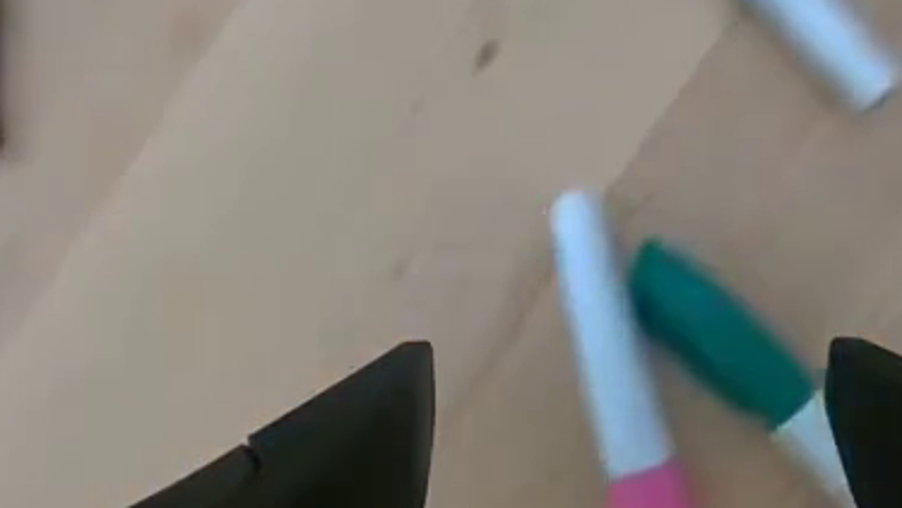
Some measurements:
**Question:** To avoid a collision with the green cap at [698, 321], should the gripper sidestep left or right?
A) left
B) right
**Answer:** A

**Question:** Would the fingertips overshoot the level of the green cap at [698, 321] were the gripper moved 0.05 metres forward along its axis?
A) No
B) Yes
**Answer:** B

